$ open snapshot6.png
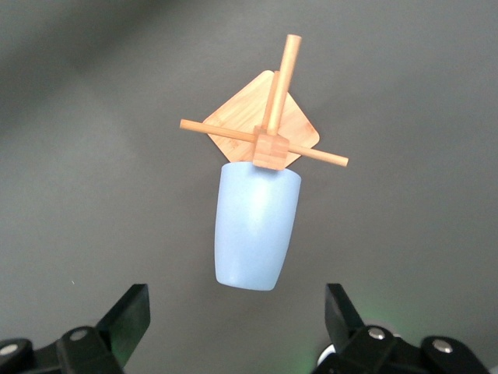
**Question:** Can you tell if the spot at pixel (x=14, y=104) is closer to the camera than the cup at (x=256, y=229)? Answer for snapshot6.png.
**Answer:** no

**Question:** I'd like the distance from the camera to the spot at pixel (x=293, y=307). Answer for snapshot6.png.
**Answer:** ~64.5 centimetres

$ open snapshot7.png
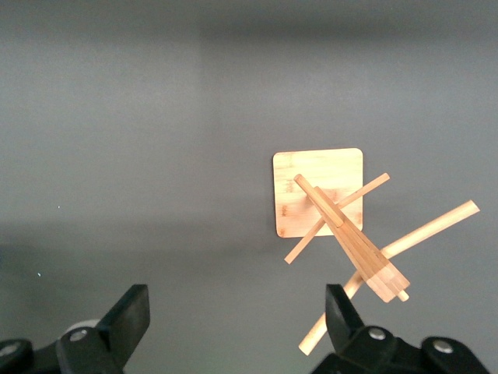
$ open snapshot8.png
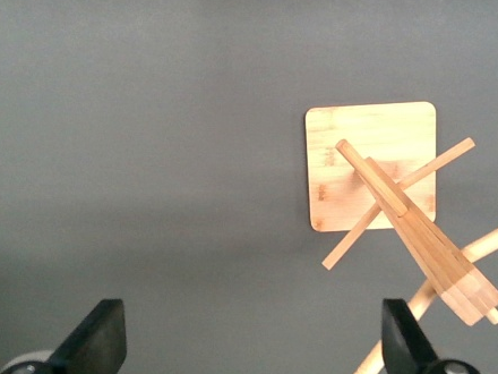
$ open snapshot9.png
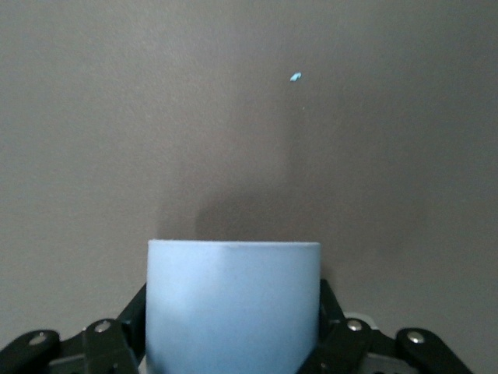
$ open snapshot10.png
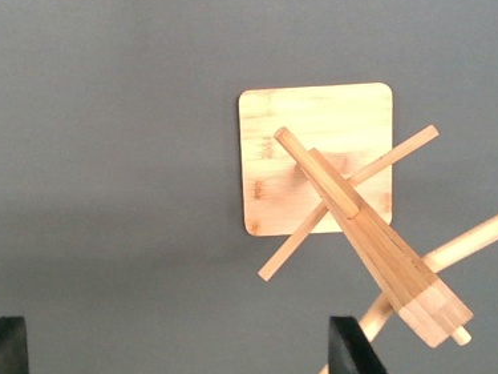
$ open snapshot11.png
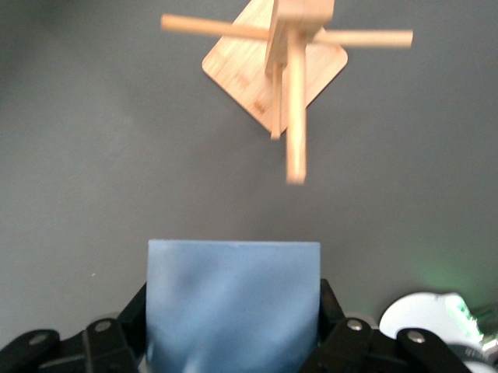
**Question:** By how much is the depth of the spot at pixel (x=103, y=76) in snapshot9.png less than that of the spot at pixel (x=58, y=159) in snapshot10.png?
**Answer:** 36.8 centimetres

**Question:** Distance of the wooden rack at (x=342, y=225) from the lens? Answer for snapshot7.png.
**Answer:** ~32.6 centimetres

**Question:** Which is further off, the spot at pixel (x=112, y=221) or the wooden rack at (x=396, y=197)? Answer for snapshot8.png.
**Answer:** the spot at pixel (x=112, y=221)

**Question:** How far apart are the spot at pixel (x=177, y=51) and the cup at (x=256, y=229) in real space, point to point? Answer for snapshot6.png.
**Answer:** ~41.7 centimetres

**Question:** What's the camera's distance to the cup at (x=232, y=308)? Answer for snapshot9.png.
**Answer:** ~9.8 centimetres

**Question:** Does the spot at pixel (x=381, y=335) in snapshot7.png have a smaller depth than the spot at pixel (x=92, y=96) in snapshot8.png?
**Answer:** yes

